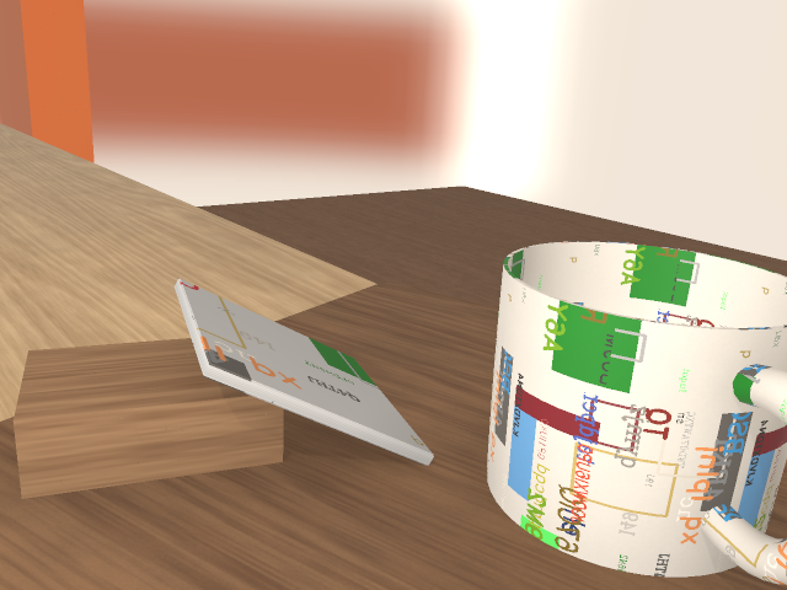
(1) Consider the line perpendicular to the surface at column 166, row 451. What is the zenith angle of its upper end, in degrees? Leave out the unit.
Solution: 90
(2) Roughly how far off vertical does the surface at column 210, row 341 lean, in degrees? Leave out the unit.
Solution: 61
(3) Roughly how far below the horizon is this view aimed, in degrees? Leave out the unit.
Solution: 18
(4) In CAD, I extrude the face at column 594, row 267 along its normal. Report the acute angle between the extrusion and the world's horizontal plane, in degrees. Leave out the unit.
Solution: 0
